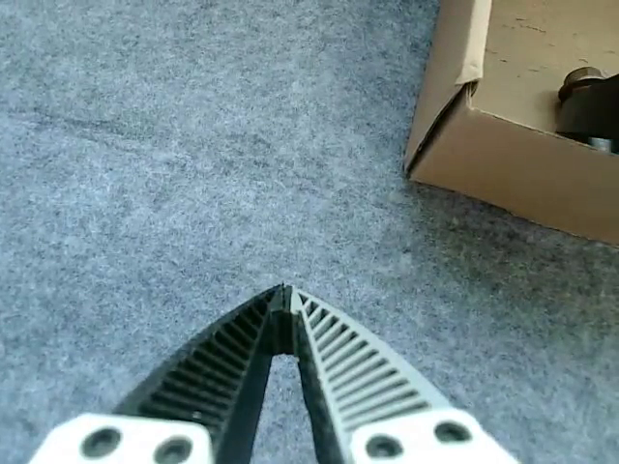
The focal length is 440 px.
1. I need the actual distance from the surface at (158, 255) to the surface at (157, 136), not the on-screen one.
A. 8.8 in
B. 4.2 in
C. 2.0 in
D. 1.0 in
C
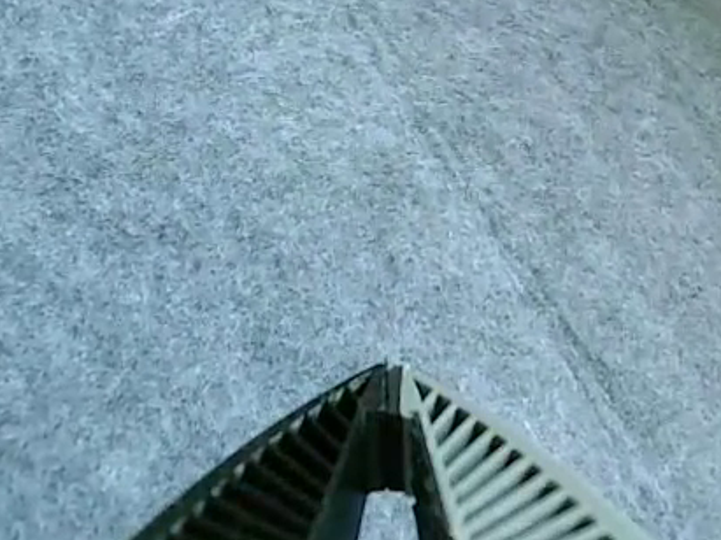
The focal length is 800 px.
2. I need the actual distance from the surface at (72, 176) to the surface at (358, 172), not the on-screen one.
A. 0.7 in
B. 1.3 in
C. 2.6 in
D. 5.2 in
C
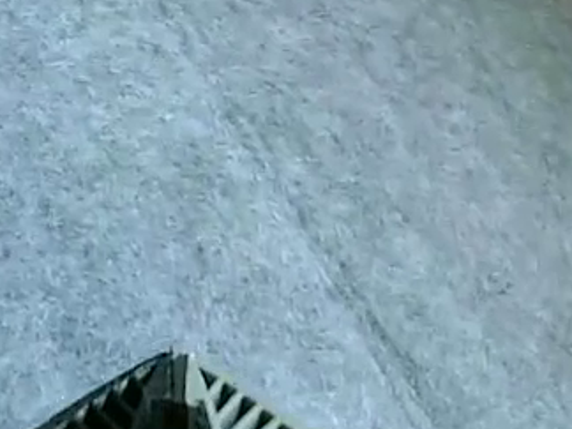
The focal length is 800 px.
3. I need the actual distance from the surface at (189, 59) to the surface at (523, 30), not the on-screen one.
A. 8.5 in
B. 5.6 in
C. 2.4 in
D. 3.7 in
B
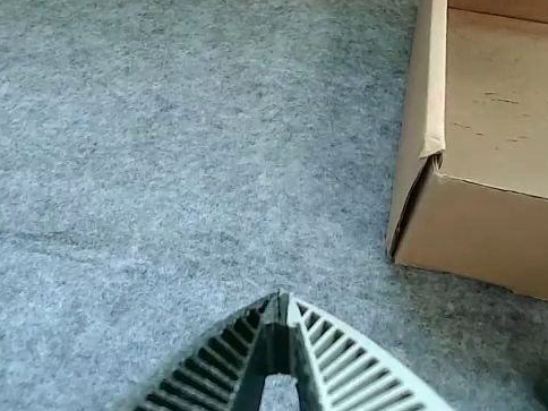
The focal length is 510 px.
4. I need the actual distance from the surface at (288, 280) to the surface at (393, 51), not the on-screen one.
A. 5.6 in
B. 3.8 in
A
